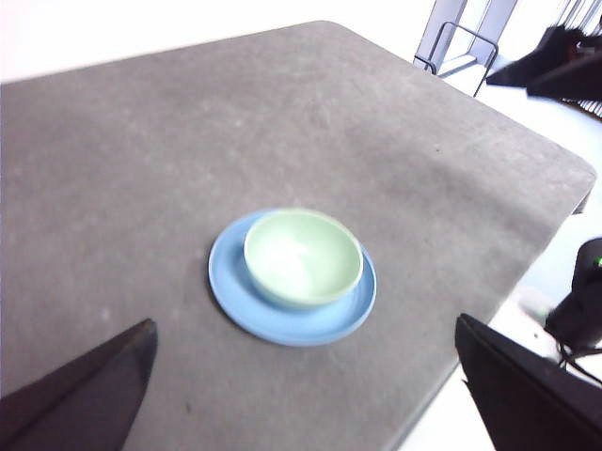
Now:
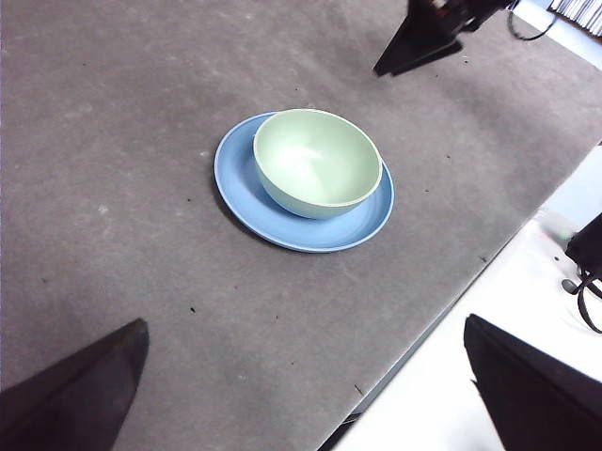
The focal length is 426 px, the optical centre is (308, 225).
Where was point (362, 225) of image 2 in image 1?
[348, 314]
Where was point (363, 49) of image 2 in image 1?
[343, 145]
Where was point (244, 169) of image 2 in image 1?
[236, 267]
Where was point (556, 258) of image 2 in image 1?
[535, 335]
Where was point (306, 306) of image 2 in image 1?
[297, 400]
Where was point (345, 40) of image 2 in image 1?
[326, 139]
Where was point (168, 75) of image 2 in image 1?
[167, 182]
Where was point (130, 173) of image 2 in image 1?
[131, 277]
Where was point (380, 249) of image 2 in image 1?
[366, 336]
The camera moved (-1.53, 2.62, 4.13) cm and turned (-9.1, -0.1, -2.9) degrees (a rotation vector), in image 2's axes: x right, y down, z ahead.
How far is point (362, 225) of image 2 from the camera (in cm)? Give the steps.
Same point in image 1: (348, 314)
Lens distortion: small
Without the rotation = (348, 314) rotated by (9.1, 0.1, 2.9) degrees = (345, 247)
Shift in y = 247 − 225 = 22 px
Pixels from centre = 247 − 225 = 22 px
Depth = (focal length × move down − pixels from centre × move ahead) / shift = (426 × 2.62 − 22 × 4.13) / 22 = (1116.12 − 90.86) / 22 = 1025.26 / 22 = 46.6 cm
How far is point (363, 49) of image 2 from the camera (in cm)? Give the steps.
Same point in image 1: (343, 145)
Lens distortion: small
Without the rotation = (343, 145) rotated by (9.1, 0.1, 2.9) degrees = (351, 74)
Shift in y = 74 − 49 = 25 px
Pixels from centre = 74 − 225 = -151 px
Depth = (focal length × move down − pixels from centre × move ahead) / shift = (426 × 2.62 − (-151) × 4.13) / 25 = (1116.12 − (-623.63)) / 25 = 1739.75 / 25 = 69.6 cm
